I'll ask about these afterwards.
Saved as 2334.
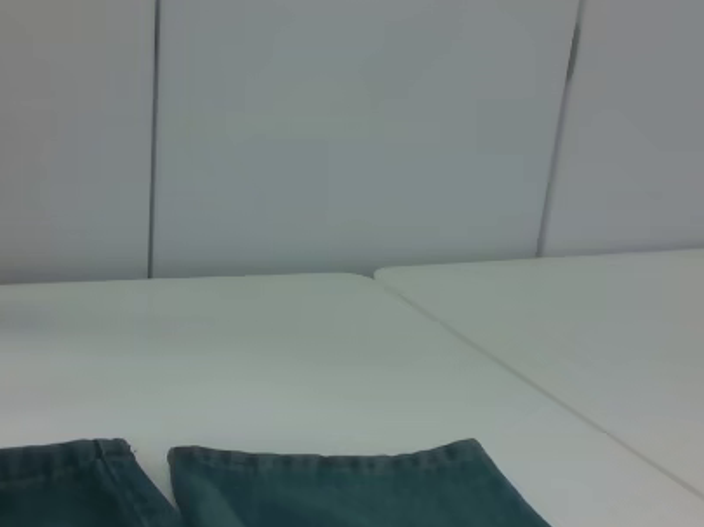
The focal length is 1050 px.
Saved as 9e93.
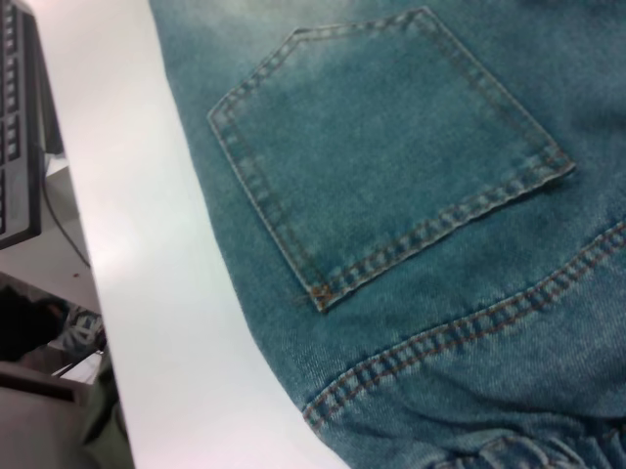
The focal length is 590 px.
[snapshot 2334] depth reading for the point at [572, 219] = 40.4 in
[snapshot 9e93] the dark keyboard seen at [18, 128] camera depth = 27.4 in
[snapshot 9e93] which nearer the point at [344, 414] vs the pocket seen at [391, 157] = The point at [344, 414]
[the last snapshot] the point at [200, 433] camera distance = 10.1 in
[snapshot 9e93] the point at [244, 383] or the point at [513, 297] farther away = The point at [244, 383]
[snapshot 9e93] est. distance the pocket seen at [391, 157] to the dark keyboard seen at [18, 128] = 22.9 in
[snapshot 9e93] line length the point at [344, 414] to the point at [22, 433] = 23.9 in
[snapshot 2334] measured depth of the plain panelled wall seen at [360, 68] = 34.9 in
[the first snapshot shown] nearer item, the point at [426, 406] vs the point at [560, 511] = The point at [560, 511]
